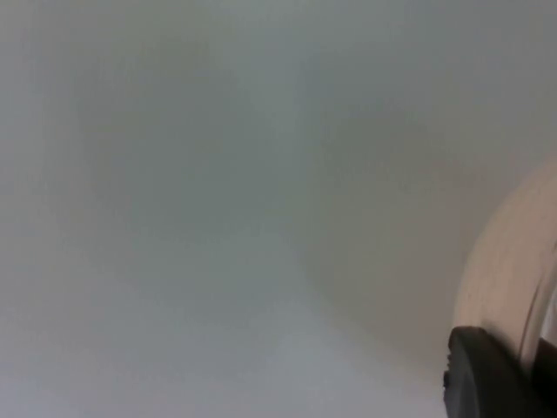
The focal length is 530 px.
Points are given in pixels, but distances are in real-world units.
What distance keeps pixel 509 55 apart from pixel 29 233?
0.189 m

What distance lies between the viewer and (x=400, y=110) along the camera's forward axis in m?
0.202

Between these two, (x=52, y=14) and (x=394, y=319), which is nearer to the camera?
(x=52, y=14)

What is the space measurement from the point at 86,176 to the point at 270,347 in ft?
0.304

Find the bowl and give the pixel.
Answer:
(513, 270)

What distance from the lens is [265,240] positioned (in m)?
0.201

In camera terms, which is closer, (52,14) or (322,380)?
(52,14)

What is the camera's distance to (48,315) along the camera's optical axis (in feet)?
0.638

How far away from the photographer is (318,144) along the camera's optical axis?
0.200 metres

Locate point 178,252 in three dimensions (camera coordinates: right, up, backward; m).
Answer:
(-0.038, -0.012, -0.198)

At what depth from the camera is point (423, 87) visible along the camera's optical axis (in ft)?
0.665

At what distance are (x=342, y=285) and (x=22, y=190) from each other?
0.398 feet

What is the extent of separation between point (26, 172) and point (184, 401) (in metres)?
0.101

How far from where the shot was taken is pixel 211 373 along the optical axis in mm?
203

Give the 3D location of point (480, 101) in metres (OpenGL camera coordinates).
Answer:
(0.076, 0.045, -0.205)

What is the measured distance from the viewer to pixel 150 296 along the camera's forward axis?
198 mm

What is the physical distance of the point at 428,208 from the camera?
20.7 cm
